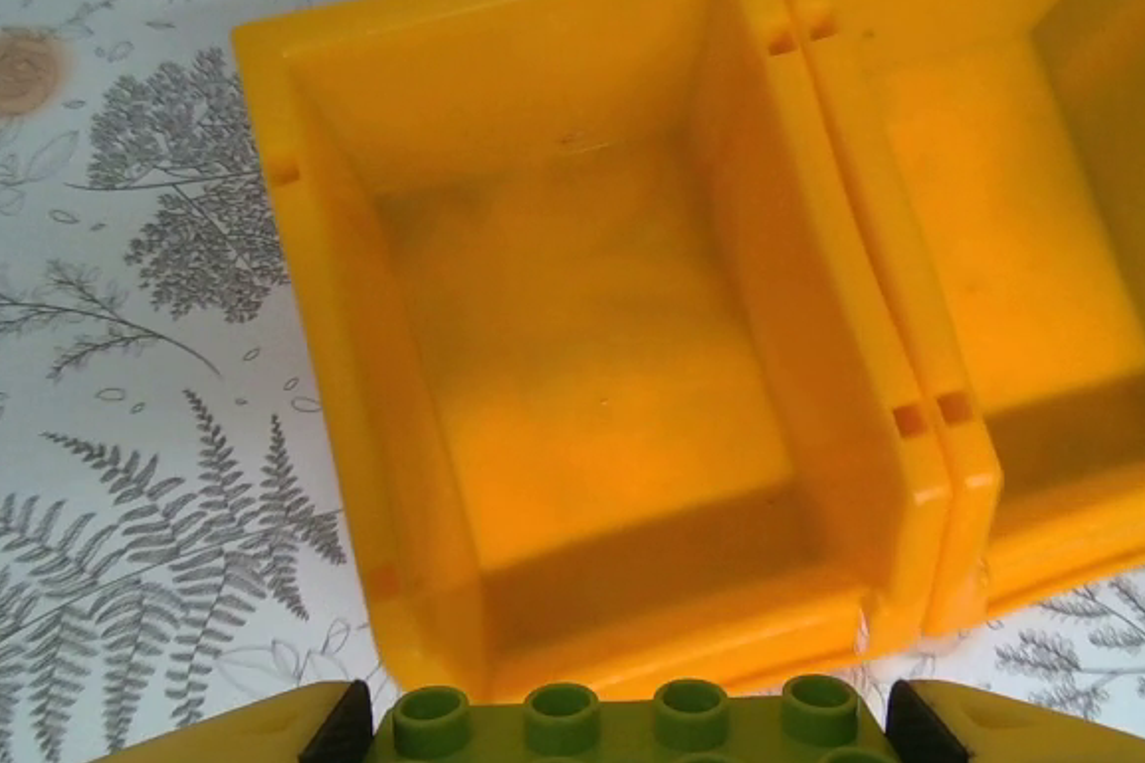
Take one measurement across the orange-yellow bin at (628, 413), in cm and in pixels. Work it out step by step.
Real size ≈ 11.8 cm
Edge pixels: (323, 397), (870, 266)
Size in pixels = √((870 − 323)² + (397 − 266)²) = 562 px
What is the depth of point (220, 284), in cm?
23.9
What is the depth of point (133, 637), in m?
0.226
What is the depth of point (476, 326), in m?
0.237
